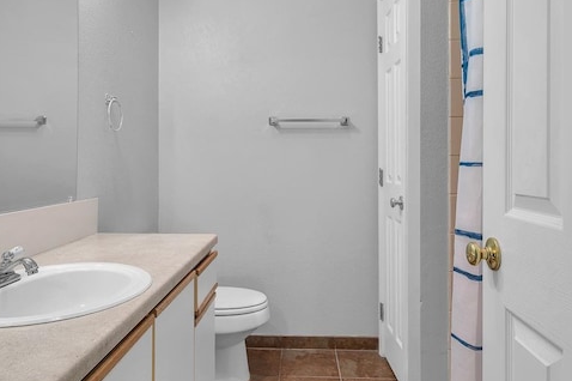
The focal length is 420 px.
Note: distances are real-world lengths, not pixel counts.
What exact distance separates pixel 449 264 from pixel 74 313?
4.51 feet

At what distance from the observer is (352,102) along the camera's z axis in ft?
8.39

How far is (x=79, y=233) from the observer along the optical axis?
5.38 feet

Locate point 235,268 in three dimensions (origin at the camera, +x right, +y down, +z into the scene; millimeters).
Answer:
(-318, 488, 2621)

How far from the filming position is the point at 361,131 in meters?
2.56

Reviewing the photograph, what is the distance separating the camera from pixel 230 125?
2.60m

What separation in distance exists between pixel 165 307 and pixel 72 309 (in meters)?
0.26

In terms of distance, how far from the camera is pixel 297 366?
2379 millimetres

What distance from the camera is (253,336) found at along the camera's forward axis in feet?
8.59

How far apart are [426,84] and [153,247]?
3.99 feet

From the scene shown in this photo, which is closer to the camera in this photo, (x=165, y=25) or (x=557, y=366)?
(x=557, y=366)

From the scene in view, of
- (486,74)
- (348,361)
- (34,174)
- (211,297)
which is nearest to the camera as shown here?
(486,74)

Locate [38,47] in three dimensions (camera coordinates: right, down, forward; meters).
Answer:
(-0.84, -0.48, 1.40)

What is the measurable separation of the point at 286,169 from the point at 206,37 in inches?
37.8

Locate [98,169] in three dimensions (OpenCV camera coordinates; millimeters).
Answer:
(-839, -94, 1862)

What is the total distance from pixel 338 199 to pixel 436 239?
3.04ft

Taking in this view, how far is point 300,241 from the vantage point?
260cm

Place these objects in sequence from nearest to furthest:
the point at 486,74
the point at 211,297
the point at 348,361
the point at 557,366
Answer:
1. the point at 557,366
2. the point at 486,74
3. the point at 211,297
4. the point at 348,361

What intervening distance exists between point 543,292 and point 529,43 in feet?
1.41

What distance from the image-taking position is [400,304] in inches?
81.7

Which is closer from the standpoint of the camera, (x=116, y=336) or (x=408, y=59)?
(x=116, y=336)

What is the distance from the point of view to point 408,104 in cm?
182

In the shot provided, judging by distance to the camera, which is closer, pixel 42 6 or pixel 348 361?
pixel 42 6
